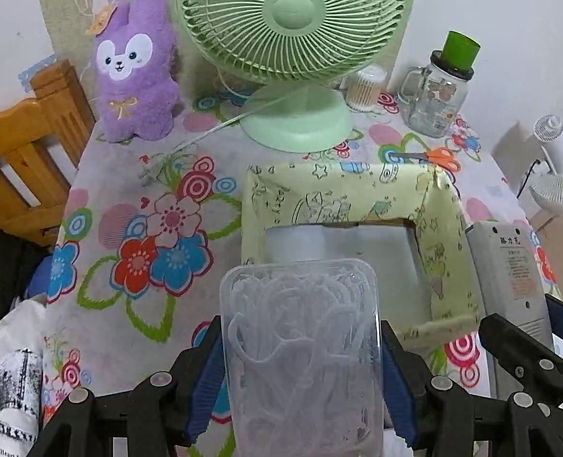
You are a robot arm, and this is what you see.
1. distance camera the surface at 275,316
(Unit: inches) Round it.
4
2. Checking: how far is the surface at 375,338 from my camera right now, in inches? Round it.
4
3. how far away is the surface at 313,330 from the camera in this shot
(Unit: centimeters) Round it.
10
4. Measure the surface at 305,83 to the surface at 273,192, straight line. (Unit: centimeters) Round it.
15
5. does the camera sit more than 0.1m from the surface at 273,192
yes
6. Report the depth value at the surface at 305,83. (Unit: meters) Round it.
0.32
